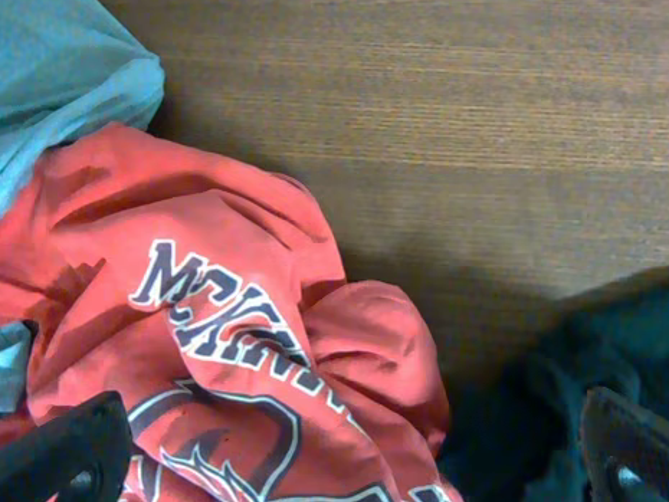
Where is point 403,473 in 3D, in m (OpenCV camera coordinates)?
(0.028, 0.091, 0.189)

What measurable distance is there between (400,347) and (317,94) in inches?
5.75

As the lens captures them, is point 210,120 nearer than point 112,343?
No

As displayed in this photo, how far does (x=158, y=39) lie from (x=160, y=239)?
14.2 centimetres

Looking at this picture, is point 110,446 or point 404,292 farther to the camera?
point 404,292

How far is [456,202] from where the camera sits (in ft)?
0.823

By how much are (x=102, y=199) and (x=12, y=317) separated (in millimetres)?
114

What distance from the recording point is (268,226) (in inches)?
8.80

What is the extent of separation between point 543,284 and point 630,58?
12.8 cm

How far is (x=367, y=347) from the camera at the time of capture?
0.212 meters

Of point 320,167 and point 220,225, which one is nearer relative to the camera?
point 220,225

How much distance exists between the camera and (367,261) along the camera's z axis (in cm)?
25.8

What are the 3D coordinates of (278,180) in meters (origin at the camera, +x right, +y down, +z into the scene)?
(-0.027, -0.035, 0.233)

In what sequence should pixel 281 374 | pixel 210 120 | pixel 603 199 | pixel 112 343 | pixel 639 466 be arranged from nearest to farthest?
pixel 639 466 → pixel 281 374 → pixel 112 343 → pixel 603 199 → pixel 210 120

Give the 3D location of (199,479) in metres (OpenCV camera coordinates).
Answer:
(-0.053, 0.090, 0.187)

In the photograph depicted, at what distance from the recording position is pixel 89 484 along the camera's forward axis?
0.085 metres

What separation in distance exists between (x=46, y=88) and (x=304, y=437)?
9.38 inches

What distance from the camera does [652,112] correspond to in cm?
23.5

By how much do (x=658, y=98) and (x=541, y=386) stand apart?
0.162 meters

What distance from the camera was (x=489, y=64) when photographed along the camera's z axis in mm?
247

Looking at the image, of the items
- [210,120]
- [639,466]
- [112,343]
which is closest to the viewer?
[639,466]

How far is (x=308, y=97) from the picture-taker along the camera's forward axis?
262mm

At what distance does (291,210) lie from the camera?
9.13 inches
